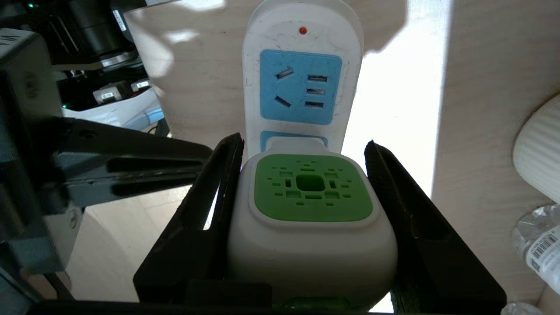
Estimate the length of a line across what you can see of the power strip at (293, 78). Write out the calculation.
Real span ≈ 4.9 cm
Endpoints: (243, 78), (357, 78)
Span in the image = 357 − 243 = 114 px
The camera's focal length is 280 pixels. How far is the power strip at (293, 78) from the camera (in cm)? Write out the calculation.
Distance = focal length × real span / span in the image = 280 × 4.9 / 114 = 12.0 cm
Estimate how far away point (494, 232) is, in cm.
28.2
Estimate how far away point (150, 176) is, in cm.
15.2
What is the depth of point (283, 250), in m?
0.069
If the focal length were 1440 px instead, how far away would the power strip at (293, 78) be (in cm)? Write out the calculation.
Distance = focal length × real span / span in the image = 1440 × 4.9 / 114 = 61.9 cm
